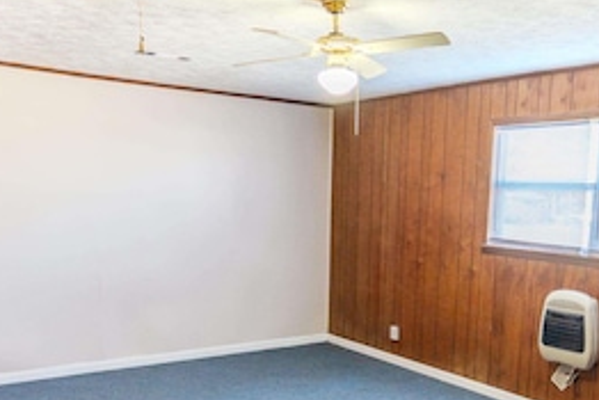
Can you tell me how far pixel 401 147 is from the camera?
5.54 metres

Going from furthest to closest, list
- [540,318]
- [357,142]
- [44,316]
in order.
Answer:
[357,142] → [44,316] → [540,318]

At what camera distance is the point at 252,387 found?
4.85m

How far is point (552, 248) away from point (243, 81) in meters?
2.64

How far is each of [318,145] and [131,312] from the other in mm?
2319

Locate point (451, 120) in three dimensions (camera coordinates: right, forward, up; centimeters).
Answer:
(119, 505, 59)

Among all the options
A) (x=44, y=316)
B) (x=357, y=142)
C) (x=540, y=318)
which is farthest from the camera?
(x=357, y=142)

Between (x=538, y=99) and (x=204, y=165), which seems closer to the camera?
(x=538, y=99)

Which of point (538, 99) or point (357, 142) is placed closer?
point (538, 99)

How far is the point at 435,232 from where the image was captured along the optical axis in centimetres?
514

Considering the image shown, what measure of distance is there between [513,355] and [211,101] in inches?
129

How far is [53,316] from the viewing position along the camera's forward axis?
5171 mm

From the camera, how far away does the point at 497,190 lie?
15.3ft

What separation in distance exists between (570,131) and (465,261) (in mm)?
1242

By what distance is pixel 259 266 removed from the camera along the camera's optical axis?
20.0ft

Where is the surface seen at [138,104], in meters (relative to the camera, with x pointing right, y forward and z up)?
(-1.22, 5.51, 0.70)

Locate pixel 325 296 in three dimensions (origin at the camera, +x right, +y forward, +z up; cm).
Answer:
(29, 647, -99)

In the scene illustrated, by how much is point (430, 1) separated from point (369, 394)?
2846mm

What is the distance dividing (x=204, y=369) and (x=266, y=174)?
6.06 feet

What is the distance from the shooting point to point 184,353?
5.71m

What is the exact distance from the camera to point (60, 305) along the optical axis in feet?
17.0

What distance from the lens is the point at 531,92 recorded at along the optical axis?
4423 millimetres
